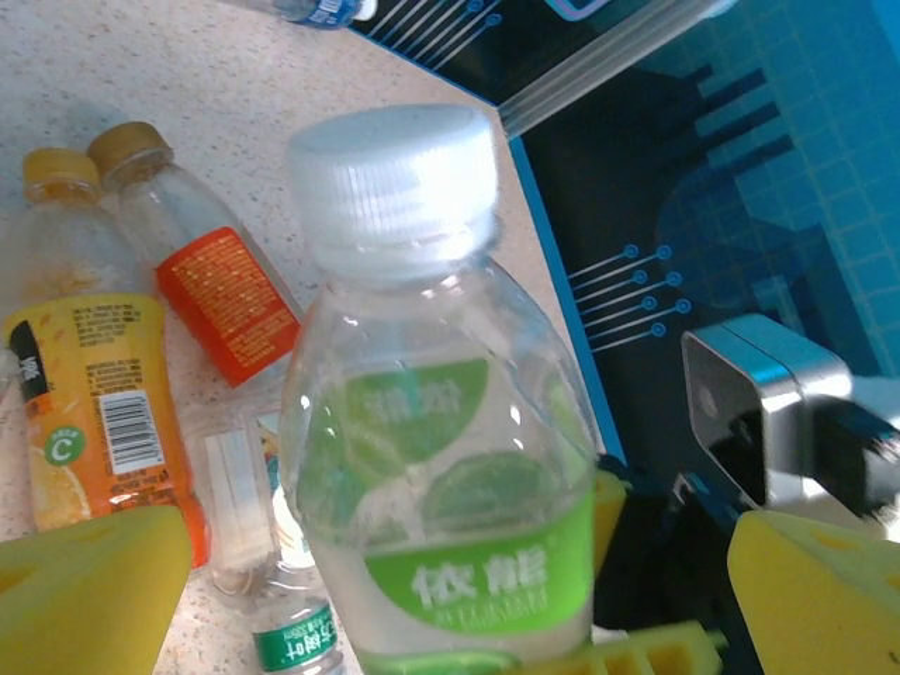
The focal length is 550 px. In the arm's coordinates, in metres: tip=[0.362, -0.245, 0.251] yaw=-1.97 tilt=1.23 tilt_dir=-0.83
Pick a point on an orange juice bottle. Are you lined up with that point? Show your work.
Orange juice bottle: pixel (99, 408)
Going straight down, the gripper lands at: (25, 610)
Gap right in the image ~ -0.015 m (measured parallel to the ground, though from here the point appears right of the landing spot)
Gap up in the image ~ 0.070 m
Image right, in the arm's axes = (cos(yaw), sin(yaw)) = (cos(-1.97), sin(-1.97)) = (-0.389, -0.921)
Image up, in the arm's axes = (-sin(yaw), cos(yaw)) = (0.921, -0.389)
Move = gap right * image right + gap up * image up = -0.015 * (-0.389, -0.921) + 0.070 * (0.921, -0.389) = (0.070, -0.013) m
New position = tip + move = (0.362, -0.245) + (0.070, -0.013) = (0.432, -0.258) m
Length of the move = sqrt(0.070**2 + (-0.013)**2) = 0.071 m
Lined up (within 0.02 m)? 0.071 >= 0.02, so no
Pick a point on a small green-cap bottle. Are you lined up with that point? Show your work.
Small green-cap bottle: pixel (288, 626)
Going straight down, the gripper lands at: (25, 610)
Gap right in the image ~ 0.099 m
Gap up in the image ~ -0.001 m
Image right, in the arm's axes = (cos(yaw), sin(yaw)) = (cos(-1.97), sin(-1.97)) = (-0.389, -0.921)
Image up, in the arm's axes = (-sin(yaw), cos(yaw)) = (0.921, -0.389)
Move = gap right * image right + gap up * image up = 0.099 * (-0.389, -0.921) + (-0.001) * (0.921, -0.389) = (-0.039, -0.091) m
New position = tip + move = (0.362, -0.245) + (-0.039, -0.091) = (0.323, -0.336) m
Length of the move = sqrt((-0.039)**2 + (-0.091)**2) = 0.099 m
Lined up (within 0.02 m)? 0.099 >= 0.02, so no
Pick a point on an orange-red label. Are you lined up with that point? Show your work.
Orange-red label: pixel (213, 281)
Going straight down, the gripper lands at: (25, 610)
Gap right in the image ~ 0.014 m
Gap up in the image ~ 0.151 m
Image right, in the arm's axes = (cos(yaw), sin(yaw)) = (cos(-1.97), sin(-1.97)) = (-0.389, -0.921)
Image up, in the arm's axes = (-sin(yaw), cos(yaw)) = (0.921, -0.389)
Move = gap right * image right + gap up * image up = 0.014 * (-0.389, -0.921) + 0.151 * (0.921, -0.389) = (0.134, -0.072) m
New position = tip + move = (0.362, -0.245) + (0.134, -0.072) = (0.496, -0.317) m
Length of the move = sqrt(0.134**2 + (-0.072)**2) = 0.152 m
Lined up (within 0.02 m)? 0.152 >= 0.02, so no
